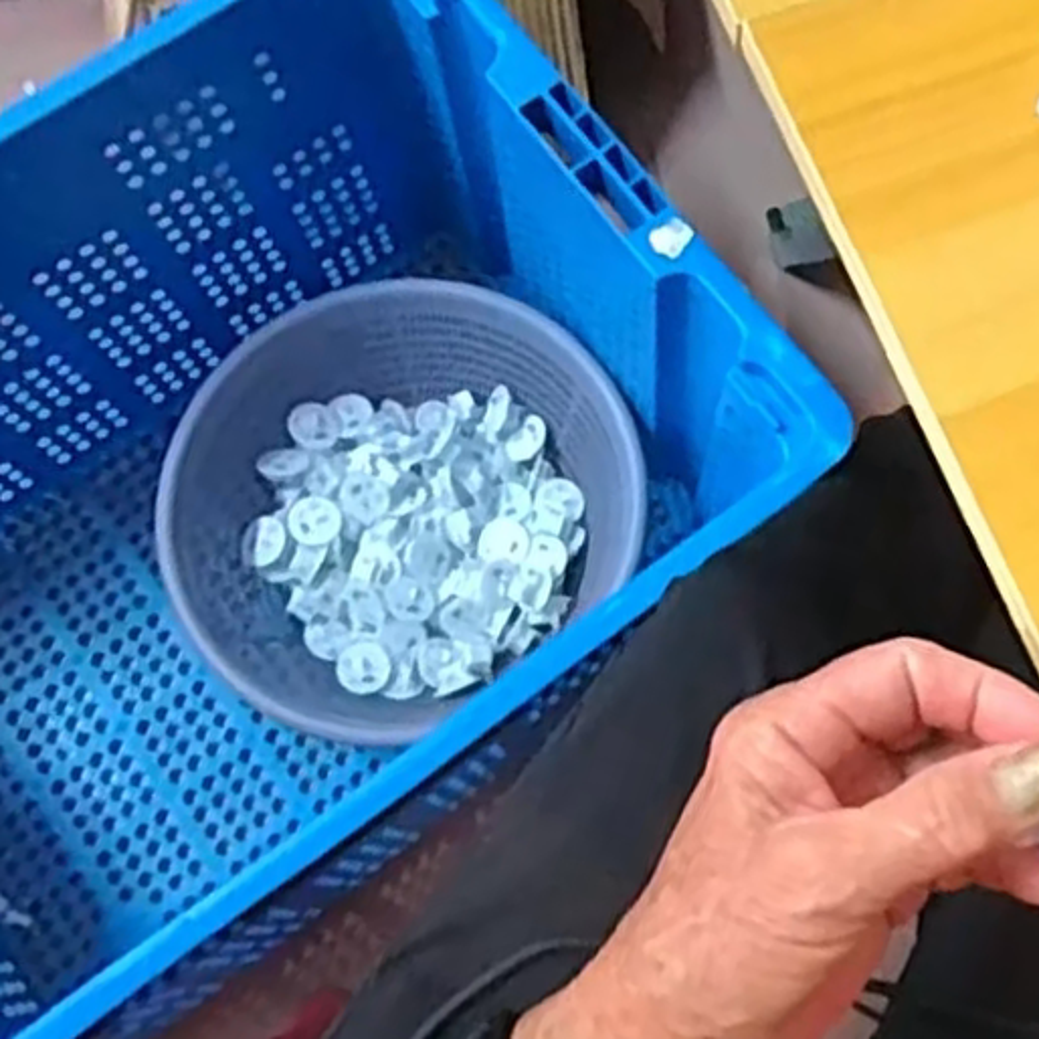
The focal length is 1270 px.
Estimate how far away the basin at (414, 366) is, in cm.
84.0
